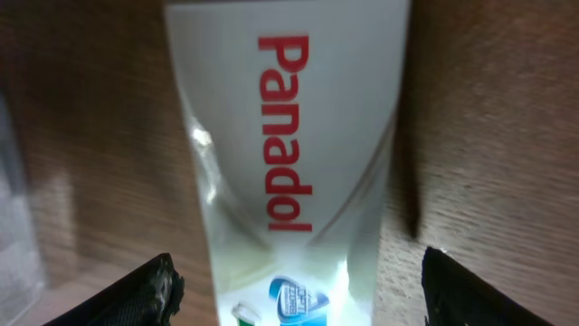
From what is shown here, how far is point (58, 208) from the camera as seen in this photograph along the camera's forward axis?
0.122 metres

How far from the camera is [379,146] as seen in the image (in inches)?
2.64

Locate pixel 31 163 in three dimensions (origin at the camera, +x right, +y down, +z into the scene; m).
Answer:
(-0.101, 0.001, 0.115)

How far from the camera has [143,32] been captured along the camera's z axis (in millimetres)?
90

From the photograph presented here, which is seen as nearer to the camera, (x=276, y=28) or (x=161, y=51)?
(x=276, y=28)

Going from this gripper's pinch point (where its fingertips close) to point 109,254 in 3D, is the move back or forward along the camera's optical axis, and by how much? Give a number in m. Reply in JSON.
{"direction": "forward", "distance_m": 0.033}

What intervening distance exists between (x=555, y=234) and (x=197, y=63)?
122 mm

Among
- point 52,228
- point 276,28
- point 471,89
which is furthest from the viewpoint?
point 52,228

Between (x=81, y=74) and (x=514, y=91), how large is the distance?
135 mm

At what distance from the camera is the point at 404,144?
0.092m

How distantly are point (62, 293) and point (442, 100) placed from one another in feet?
0.607

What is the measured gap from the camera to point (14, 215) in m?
0.112

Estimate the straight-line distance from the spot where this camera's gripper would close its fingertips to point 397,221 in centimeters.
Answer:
4.2

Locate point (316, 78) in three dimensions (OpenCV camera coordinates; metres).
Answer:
(0.006, -0.018, 0.062)

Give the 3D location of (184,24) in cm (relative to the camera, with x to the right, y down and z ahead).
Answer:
(-2.2, -2.9, 6.3)

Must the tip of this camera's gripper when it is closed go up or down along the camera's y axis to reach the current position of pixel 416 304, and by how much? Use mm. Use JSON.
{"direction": "down", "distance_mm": 21}

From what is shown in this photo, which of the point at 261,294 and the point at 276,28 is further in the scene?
the point at 261,294

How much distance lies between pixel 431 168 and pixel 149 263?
0.090m

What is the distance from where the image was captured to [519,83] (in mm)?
82

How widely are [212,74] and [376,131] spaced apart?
0.039m

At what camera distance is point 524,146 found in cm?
8.8

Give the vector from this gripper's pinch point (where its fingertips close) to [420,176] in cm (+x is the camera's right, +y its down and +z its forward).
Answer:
(4.4, -3.0, 0.1)

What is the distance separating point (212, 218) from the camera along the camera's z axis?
3.11 inches

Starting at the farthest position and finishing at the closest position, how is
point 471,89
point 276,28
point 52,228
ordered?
point 52,228 → point 471,89 → point 276,28

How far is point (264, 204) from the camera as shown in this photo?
0.243 ft

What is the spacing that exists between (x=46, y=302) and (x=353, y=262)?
16.1cm

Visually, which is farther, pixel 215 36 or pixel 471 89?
pixel 471 89
